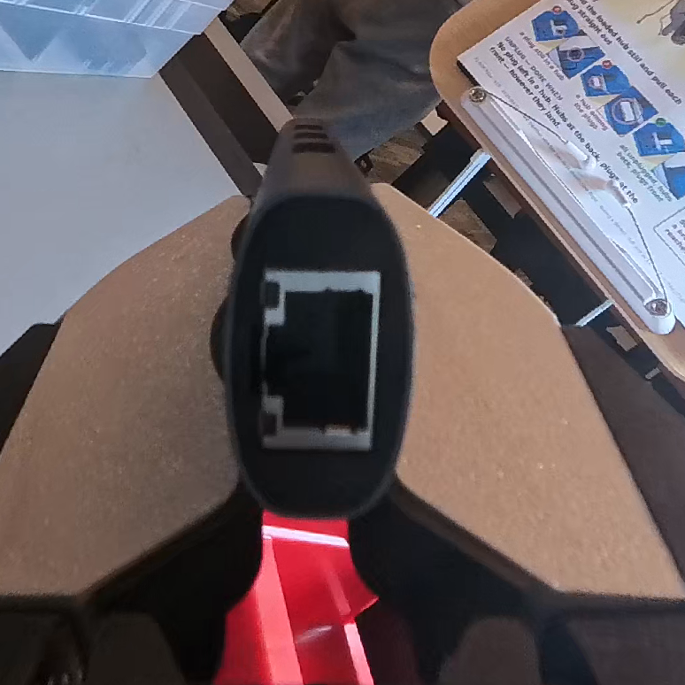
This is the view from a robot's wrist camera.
Of pixel 160,308 and pixel 481,206, the one farther from the camera is pixel 481,206.
Given pixel 193,511 and pixel 663,10, the farther one from the lens is pixel 663,10.
In the real scene, pixel 326,311 and pixel 663,10 are separated by 22 in, point to point.
The photo places pixel 502,582 at a depth of 3 in.
